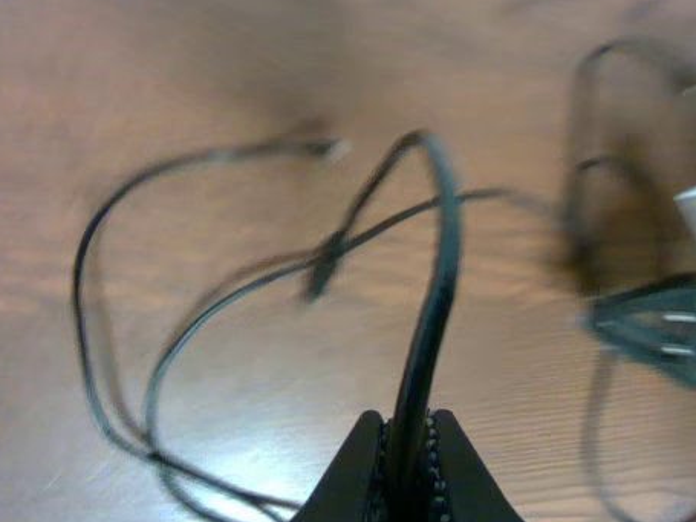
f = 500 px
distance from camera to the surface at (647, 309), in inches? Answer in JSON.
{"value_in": 11.5}
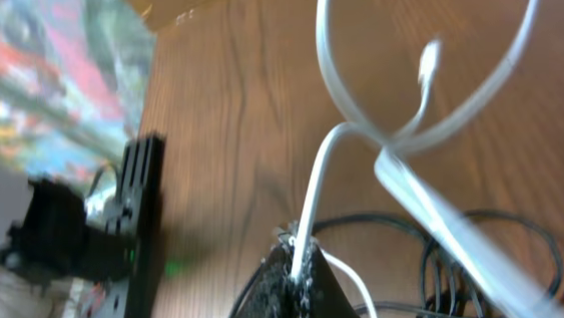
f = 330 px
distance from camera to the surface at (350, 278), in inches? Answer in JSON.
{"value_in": 12.0}
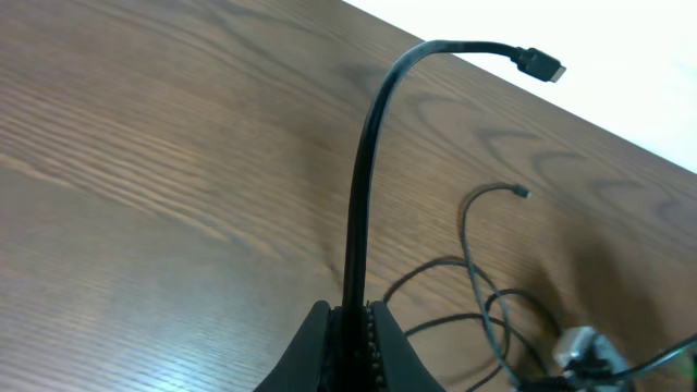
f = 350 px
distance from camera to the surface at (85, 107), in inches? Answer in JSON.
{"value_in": 14.7}
